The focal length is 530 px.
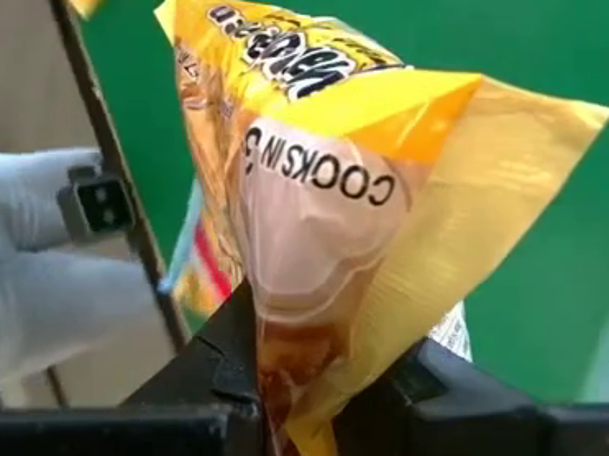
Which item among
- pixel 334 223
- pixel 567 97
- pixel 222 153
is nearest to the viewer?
pixel 334 223

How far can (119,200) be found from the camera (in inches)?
15.88

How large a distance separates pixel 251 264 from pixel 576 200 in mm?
241

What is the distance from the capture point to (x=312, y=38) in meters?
0.086

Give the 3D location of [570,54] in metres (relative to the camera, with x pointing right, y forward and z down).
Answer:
(0.124, 0.258, -0.081)

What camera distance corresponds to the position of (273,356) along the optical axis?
0.073 meters

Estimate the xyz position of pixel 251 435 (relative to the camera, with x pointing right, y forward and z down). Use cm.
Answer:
(-0.6, 6.0, 2.3)

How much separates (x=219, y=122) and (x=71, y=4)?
394 mm

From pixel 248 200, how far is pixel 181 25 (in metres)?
0.059

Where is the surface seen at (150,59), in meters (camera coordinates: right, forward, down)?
(-0.115, 0.383, -0.125)

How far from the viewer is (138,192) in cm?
42.0

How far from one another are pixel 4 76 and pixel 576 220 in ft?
6.993

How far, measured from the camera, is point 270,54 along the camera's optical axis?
0.281 feet

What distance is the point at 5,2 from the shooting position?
5.878 ft

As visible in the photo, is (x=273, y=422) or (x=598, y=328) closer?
(x=273, y=422)

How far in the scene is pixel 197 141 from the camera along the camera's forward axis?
0.110 metres

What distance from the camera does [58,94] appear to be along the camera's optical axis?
1.754 metres

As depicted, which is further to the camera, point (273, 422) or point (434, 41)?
point (434, 41)

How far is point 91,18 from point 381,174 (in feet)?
1.359

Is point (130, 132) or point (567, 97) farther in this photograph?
point (130, 132)

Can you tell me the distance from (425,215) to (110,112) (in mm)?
401

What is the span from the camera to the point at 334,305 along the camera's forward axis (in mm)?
70

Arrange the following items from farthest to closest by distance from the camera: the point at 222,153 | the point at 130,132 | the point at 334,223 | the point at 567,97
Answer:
the point at 130,132 > the point at 567,97 > the point at 222,153 > the point at 334,223
